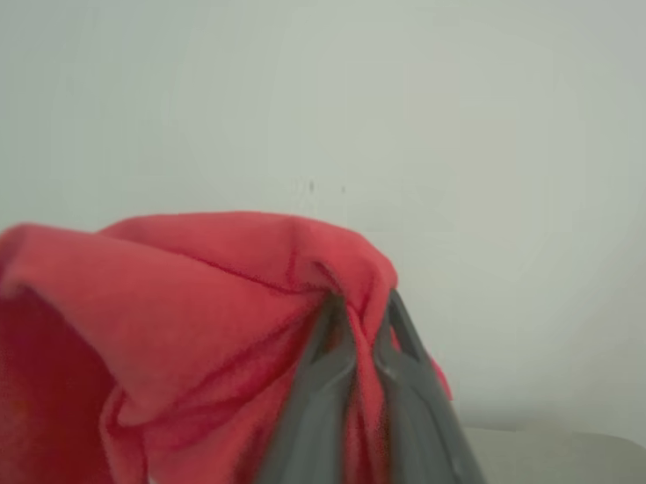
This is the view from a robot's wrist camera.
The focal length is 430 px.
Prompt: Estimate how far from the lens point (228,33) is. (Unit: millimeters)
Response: 430

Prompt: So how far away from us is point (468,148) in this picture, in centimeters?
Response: 52.7

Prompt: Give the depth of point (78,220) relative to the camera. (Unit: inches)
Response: 18.6

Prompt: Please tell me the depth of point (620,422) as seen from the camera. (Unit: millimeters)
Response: 866

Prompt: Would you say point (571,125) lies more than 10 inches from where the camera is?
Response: yes

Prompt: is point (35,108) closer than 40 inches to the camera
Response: yes

